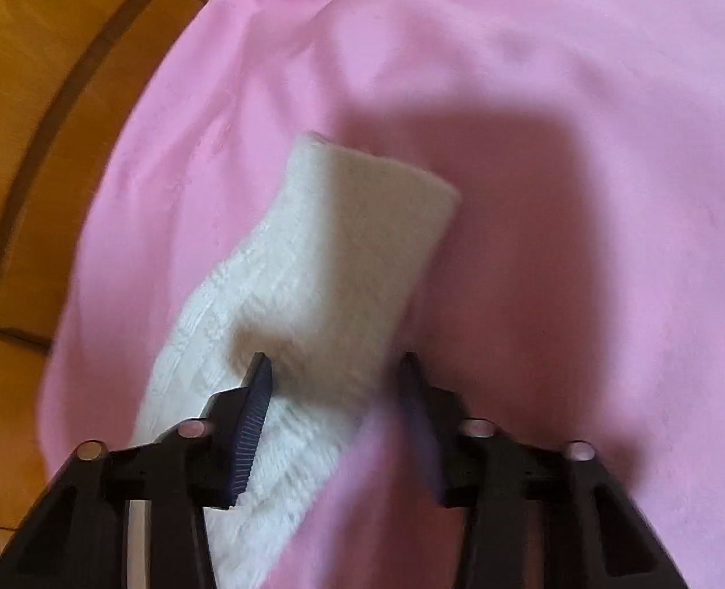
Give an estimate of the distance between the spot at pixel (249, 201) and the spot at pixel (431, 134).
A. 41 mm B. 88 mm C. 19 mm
B. 88 mm
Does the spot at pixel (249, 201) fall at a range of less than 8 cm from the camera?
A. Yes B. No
B. No
